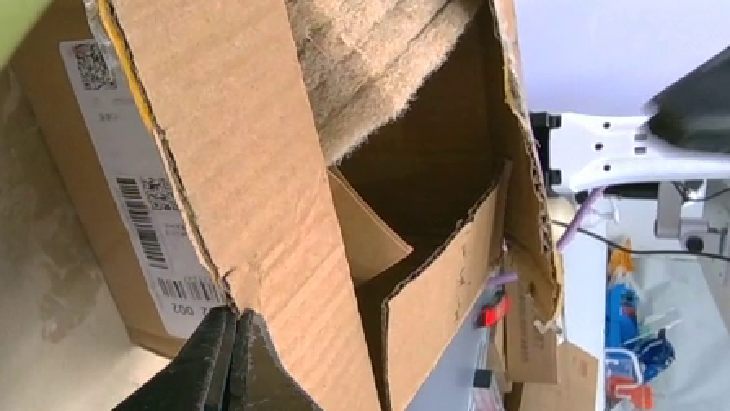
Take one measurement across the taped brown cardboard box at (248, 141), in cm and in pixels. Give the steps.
Physical span ≈ 17.8 cm
Edge pixels: (61, 172), (519, 97)
Span in the image = √((519 - 61)² + (172 - 97)²) = 464 px
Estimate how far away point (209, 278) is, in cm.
14.0
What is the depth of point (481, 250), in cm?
25.4
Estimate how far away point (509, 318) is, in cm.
126.4
